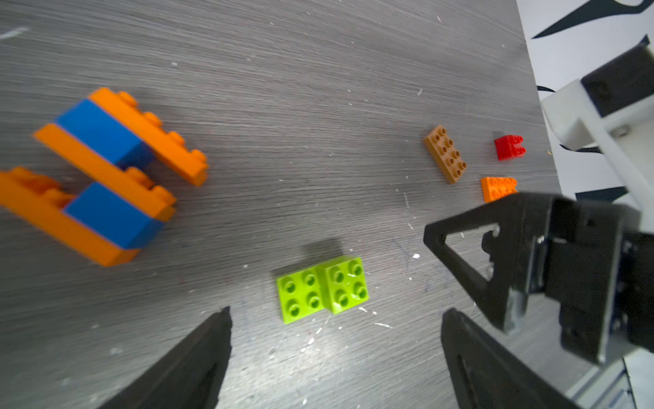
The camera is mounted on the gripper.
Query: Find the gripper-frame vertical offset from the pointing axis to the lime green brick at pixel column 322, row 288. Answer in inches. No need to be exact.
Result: 2 inches down
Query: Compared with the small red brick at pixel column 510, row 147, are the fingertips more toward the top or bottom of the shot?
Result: bottom
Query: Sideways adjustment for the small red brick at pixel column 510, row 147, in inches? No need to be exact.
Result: 10 inches to the right
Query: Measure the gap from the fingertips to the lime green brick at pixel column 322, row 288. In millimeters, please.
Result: 83 millimeters
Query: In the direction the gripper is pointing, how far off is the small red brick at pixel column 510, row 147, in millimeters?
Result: 266 millimeters
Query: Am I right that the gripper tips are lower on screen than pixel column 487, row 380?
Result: no
